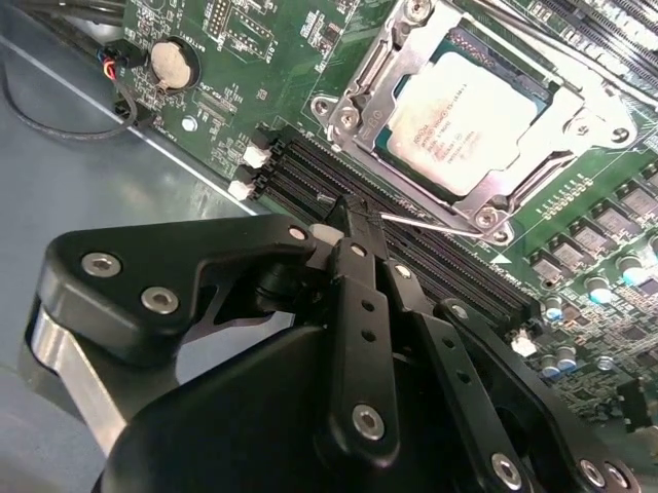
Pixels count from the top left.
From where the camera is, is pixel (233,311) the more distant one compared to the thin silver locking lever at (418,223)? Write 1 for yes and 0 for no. 0
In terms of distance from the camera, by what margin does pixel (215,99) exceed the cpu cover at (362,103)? 2.6 cm
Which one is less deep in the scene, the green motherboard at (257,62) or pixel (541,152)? Pixel (541,152)
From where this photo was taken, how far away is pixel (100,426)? 6.4 cm
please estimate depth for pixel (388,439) 6.2 cm
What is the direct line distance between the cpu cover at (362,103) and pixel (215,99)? 7.1 cm
